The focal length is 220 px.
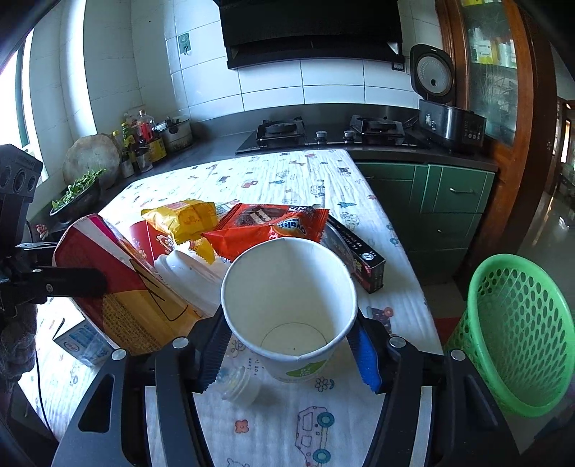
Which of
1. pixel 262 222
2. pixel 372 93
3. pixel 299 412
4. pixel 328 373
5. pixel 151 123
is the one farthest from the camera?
pixel 372 93

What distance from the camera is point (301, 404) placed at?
5.46 inches

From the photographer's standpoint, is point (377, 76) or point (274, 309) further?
point (377, 76)

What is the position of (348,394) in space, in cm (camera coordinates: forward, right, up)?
(14.0, 4.8, -11.8)

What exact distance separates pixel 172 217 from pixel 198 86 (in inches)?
46.42

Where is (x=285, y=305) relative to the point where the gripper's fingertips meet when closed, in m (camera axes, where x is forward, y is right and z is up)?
(0.013, -0.002, -0.004)

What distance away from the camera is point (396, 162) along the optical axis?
664 mm

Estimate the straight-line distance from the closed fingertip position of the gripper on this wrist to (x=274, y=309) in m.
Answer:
0.01

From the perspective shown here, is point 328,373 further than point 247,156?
No

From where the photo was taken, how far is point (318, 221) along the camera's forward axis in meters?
0.21

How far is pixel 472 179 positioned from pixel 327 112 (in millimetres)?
781

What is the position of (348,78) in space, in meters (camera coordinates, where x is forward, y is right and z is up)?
(0.877, 0.320, 0.863)

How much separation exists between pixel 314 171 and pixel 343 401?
45.1 centimetres

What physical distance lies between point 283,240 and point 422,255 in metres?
1.02

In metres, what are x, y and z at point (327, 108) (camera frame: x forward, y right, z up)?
(0.995, 0.215, 0.715)

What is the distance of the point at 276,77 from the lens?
90.7 cm

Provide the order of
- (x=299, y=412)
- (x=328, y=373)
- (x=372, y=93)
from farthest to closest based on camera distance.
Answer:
(x=372, y=93) → (x=328, y=373) → (x=299, y=412)

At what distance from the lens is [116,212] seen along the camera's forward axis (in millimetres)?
486

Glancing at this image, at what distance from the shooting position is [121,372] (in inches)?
1.97

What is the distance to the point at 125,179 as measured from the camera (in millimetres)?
801

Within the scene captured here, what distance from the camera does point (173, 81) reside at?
0.89 meters

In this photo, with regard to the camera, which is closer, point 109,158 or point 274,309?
point 274,309

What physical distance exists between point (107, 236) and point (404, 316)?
10.16 inches

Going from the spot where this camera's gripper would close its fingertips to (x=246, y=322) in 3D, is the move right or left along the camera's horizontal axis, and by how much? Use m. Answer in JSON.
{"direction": "left", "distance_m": 0.024}

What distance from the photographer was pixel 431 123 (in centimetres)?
67.5

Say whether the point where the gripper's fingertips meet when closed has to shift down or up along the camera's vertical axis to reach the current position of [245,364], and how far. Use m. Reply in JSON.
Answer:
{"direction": "down", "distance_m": 0.068}

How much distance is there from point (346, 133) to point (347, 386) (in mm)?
810
